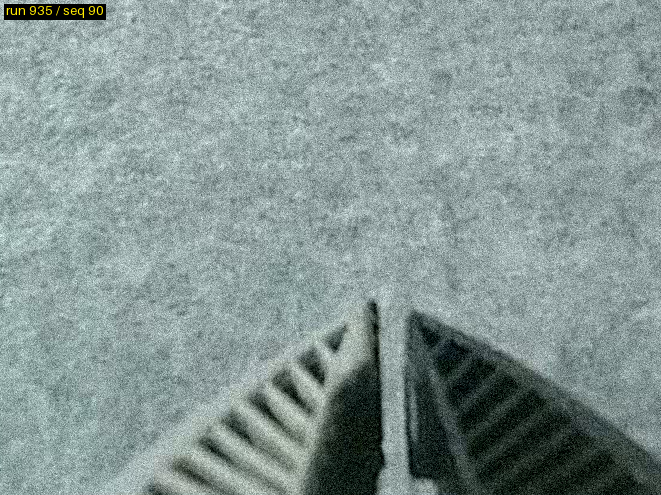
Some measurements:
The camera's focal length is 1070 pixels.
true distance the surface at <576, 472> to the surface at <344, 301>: 12.7 centimetres
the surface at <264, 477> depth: 10.2 centimetres
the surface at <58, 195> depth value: 26.4 centimetres
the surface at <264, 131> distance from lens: 25.8 centimetres
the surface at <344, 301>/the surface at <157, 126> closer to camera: the surface at <344, 301>
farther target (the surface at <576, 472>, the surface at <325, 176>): the surface at <325, 176>
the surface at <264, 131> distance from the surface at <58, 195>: 5.0 centimetres
